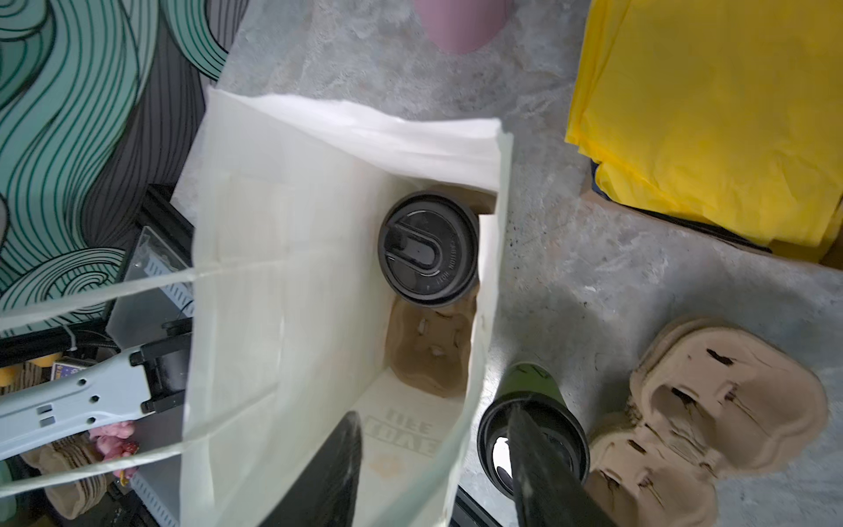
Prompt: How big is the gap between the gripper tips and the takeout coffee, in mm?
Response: 143

